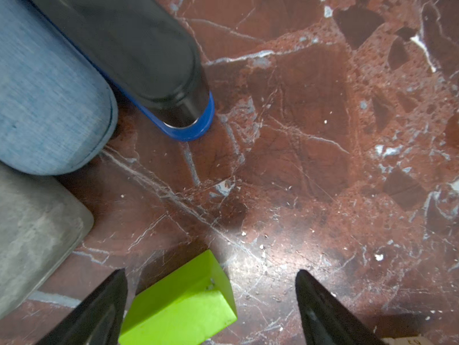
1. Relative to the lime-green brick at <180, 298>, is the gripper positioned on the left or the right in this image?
Right.
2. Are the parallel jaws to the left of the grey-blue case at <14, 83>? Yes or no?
No.
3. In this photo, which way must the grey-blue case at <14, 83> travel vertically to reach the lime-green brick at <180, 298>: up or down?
Down.
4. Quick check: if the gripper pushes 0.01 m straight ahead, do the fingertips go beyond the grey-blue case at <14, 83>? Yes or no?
No.
